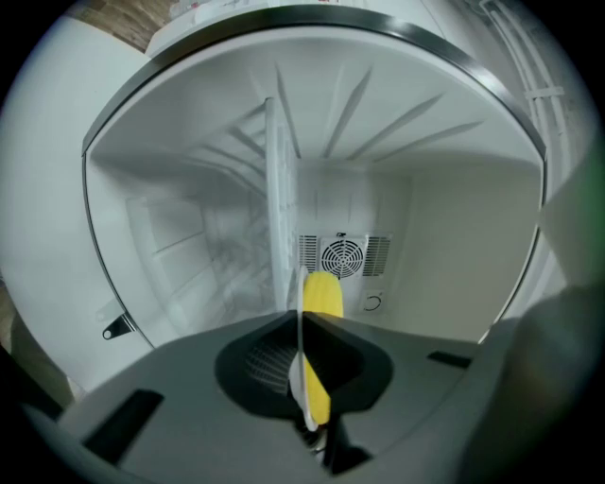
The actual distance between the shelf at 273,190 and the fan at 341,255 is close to 20.6 centimetres.
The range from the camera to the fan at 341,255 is 25.3 centimetres.
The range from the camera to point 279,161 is 7.8 centimetres.
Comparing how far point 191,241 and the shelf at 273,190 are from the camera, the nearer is the shelf at 273,190.
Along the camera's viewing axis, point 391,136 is 9.1 centimetres out.
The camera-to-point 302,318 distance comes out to 10.5 centimetres.
